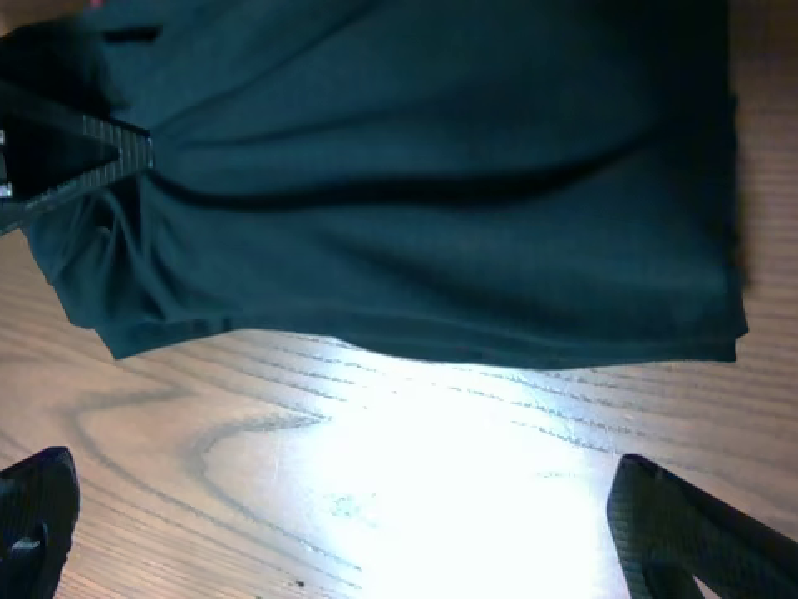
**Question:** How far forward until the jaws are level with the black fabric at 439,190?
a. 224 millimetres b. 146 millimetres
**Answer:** b.

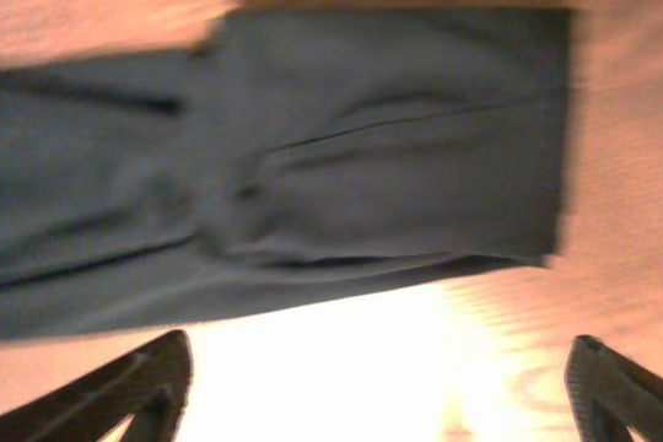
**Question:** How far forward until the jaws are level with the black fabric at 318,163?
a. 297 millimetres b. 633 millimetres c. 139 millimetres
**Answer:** c.

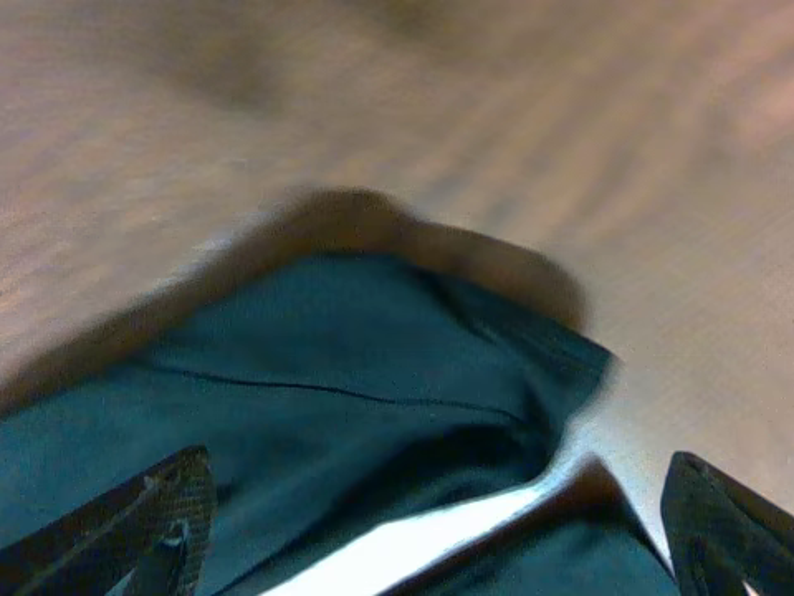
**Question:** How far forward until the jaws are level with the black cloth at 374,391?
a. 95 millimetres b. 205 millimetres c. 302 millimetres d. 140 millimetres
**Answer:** a.

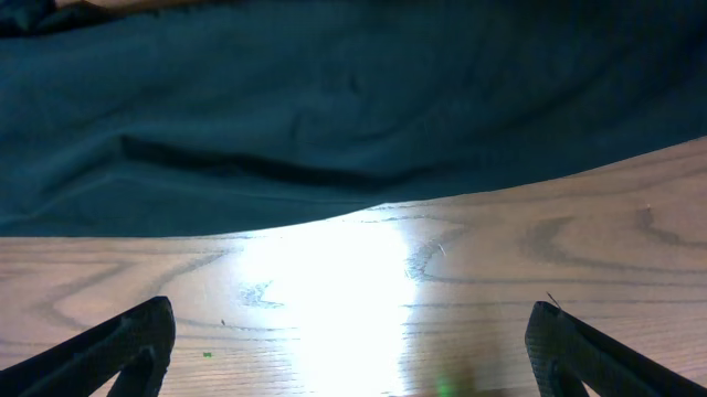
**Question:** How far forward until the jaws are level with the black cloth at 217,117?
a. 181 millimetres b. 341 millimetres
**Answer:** a.

